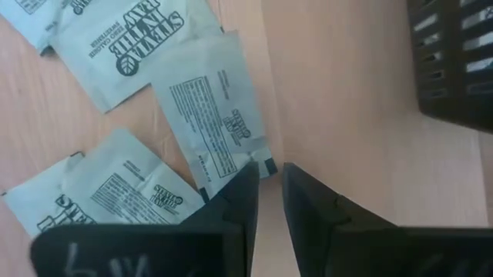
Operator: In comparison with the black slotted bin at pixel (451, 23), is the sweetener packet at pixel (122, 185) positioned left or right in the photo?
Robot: left
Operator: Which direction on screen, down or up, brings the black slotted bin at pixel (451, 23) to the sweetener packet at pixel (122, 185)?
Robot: down
